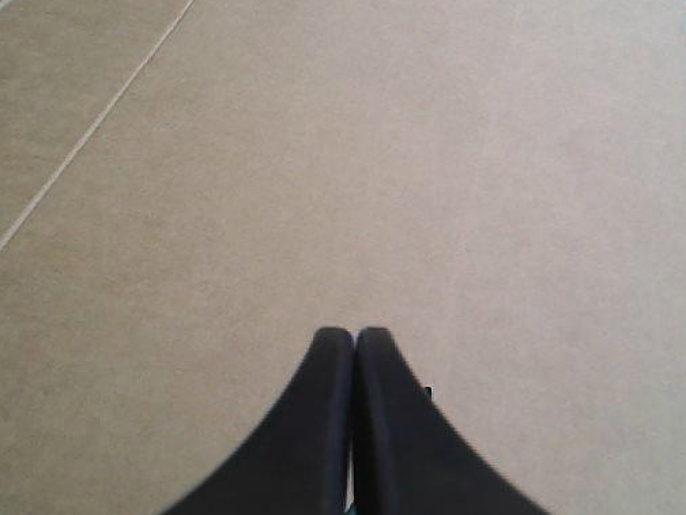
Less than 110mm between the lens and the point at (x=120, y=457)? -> No
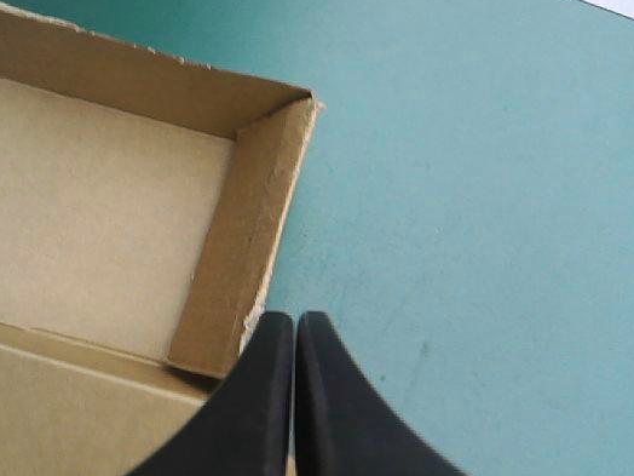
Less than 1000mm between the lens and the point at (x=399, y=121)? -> Yes
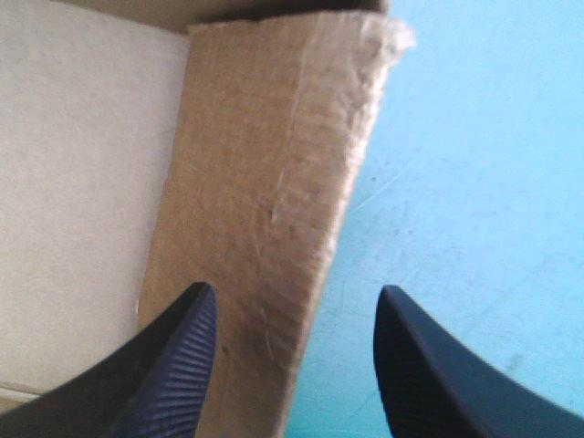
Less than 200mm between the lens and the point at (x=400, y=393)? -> Yes
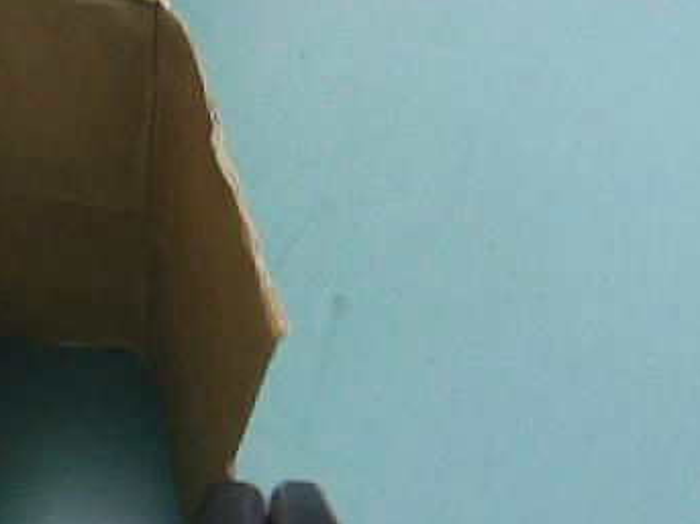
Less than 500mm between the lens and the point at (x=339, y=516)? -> Yes
